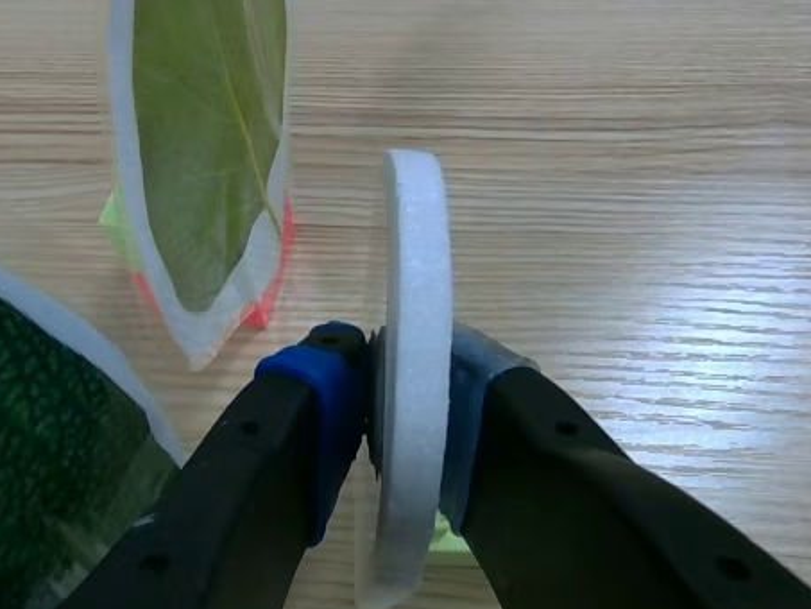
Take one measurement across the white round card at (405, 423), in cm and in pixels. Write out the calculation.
True span ≈ 8.2 cm
Edges: (391, 606), (427, 153)
Apparent span = √((427 − 391)² + (606 − 153)²) = 454 px
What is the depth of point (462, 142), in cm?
20.7
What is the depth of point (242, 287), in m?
0.161
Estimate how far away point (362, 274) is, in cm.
18.9
